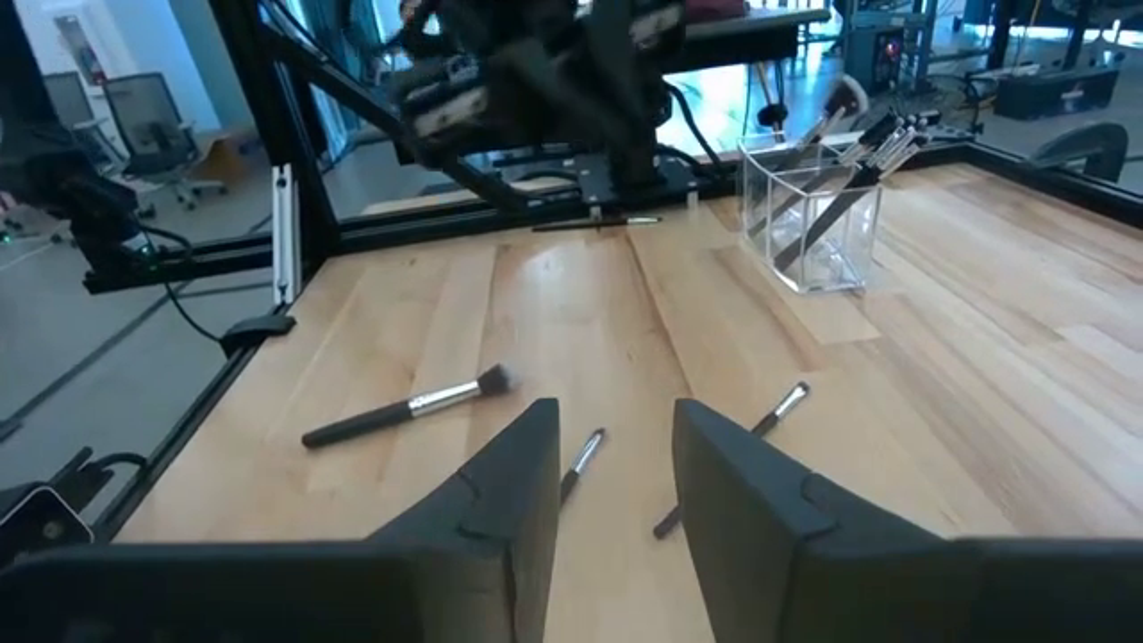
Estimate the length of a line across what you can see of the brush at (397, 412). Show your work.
Real span ≈ 13.4 cm
Edges: (303, 444), (510, 375)
Apparent span = √((510 - 303)² + (444 - 375)²) = 218 px
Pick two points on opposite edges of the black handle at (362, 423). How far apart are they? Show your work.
Real span ≈ 6.6 cm
Edges: (304, 442), (410, 409)
Apparent span = √((410 - 304)² + (442 - 409)²) = 111 px
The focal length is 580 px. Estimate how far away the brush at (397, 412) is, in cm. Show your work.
Depth = focal length · real span / apparent span = 580 · 13.4 / 218 = 35.7 cm
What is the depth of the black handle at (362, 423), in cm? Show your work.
Depth = focal length · real span / apparent span = 580 · 6.6 / 111 = 34.5 cm
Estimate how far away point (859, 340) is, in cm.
37.9
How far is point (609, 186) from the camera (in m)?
0.659
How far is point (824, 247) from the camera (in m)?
0.441
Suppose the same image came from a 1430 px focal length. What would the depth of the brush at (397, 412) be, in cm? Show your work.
Depth = focal length · real span / apparent span = 1430 · 13.4 / 218 = 87.9 cm
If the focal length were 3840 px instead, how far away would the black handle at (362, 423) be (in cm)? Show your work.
Depth = focal length · real span / apparent span = 3840 · 6.6 / 111 = 228.3 cm
